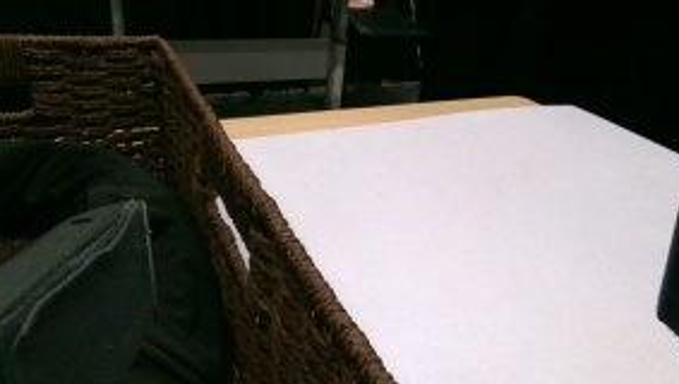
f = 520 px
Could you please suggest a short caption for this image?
Woven basket beside a white surface
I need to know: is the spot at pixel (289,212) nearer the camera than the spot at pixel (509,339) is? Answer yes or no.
No
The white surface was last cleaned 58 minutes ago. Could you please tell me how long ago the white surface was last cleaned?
58 minutes ago
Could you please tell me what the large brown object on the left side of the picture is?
It is a brown woven basket.
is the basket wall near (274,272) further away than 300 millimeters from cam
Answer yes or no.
No
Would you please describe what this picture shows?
A brown woven basket holding dark items stands beside a white surface with a light wooden edge, with a dark background behind it.
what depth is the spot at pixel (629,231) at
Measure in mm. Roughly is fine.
448 millimeters
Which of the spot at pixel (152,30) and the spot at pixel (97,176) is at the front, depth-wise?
The spot at pixel (97,176)
